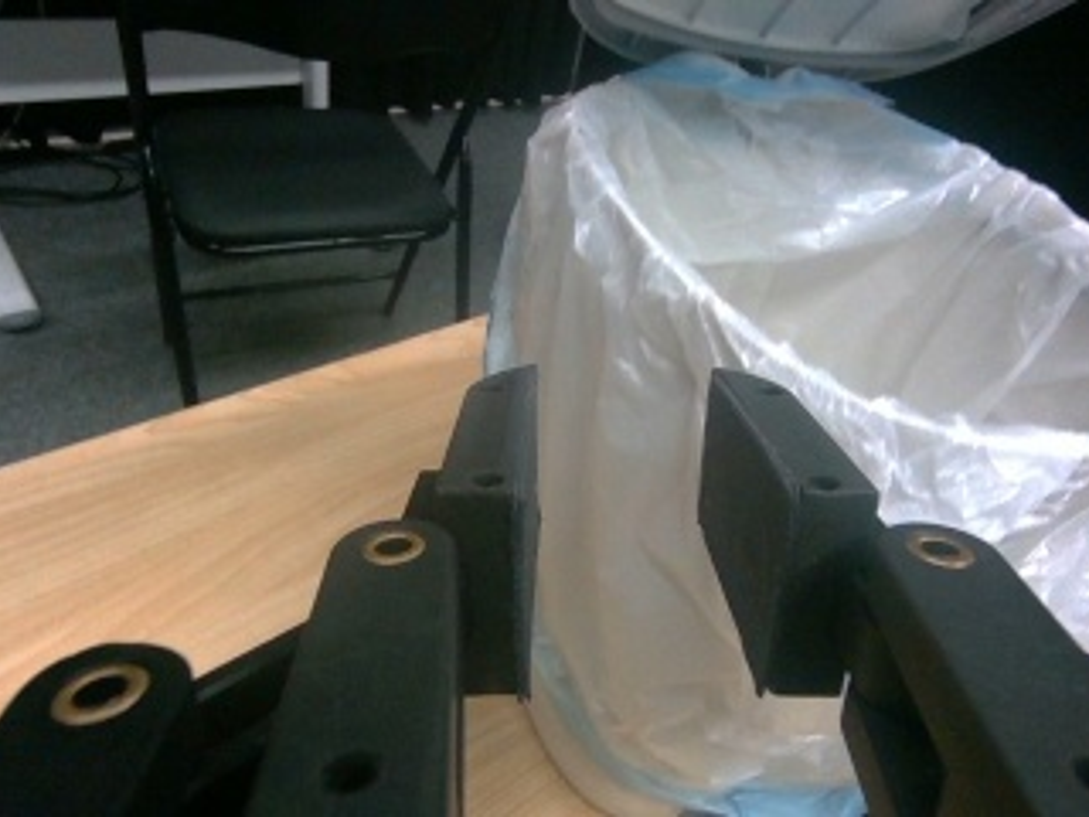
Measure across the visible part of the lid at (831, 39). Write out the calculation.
True span ≈ 15.5 cm
Edge pixels: (597, 39), (995, 39)
Span in the image = 995 - 597 = 398 px
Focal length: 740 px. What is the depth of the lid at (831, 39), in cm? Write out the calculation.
Depth = focal length * true span / span in the image = 740 * 15.5 / 398 = 28.8 cm
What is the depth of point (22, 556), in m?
0.348
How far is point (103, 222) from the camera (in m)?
1.597
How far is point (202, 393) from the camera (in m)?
1.252
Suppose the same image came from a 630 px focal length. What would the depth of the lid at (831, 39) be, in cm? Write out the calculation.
Depth = focal length * true span / span in the image = 630 * 15.5 / 398 = 24.5 cm
